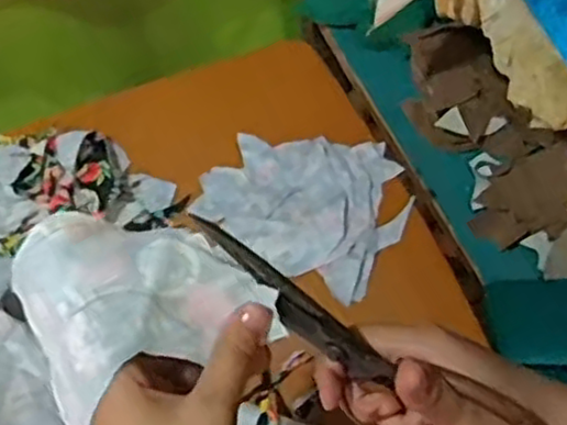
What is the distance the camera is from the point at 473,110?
782 mm

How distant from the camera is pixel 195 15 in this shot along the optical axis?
1076 mm

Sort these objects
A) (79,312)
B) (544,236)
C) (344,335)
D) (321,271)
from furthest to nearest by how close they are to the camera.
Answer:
(544,236) > (321,271) > (344,335) > (79,312)

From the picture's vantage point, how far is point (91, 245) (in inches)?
12.58

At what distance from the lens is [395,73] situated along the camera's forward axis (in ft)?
2.682

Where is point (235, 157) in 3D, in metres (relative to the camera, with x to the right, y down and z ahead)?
(-0.042, -0.051, 0.700)

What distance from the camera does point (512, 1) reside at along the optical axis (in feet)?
1.739

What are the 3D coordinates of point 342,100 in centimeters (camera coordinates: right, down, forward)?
(5.8, -10.7, 71.4)

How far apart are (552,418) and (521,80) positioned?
27.6 cm

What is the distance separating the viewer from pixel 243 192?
2.203ft

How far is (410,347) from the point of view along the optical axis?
355 mm

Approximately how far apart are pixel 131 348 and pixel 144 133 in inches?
17.04

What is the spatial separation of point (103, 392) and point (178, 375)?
0.139 ft

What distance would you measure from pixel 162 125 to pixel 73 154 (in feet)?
0.293

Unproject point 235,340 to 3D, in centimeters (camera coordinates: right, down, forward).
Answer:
(-1.9, 5.5, 31.9)

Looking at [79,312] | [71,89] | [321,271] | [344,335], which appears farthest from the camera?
[71,89]

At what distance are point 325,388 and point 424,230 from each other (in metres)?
0.312

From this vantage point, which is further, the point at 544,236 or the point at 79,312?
the point at 544,236

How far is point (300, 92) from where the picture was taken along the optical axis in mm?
727

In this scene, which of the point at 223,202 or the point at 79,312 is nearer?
the point at 79,312

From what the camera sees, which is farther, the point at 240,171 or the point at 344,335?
the point at 240,171

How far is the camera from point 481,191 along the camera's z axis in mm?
762

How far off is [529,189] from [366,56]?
0.231 meters
